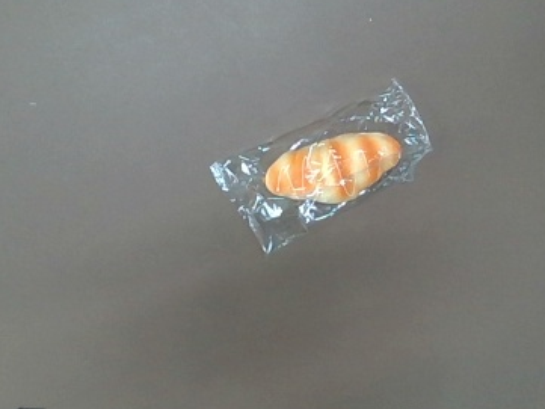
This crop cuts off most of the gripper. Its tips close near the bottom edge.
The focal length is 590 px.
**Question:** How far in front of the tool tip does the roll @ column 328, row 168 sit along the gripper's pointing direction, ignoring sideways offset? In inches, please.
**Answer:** To be level with the roll @ column 328, row 168, the gripper must still advance 16.0 in.

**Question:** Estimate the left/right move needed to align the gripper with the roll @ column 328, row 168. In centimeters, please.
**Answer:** The left-right offset of the roll @ column 328, row 168 with respect to the end effector is 8.2 cm to the right.

